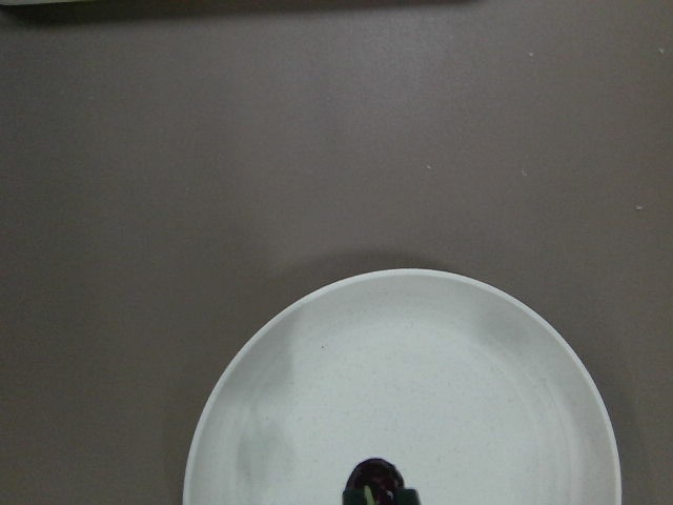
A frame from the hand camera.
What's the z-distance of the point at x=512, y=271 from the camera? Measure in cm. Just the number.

26.3

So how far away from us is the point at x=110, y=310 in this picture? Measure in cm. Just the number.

24.5

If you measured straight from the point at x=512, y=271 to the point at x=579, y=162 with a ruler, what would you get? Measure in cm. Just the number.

7.4

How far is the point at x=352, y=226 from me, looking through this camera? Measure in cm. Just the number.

25.9

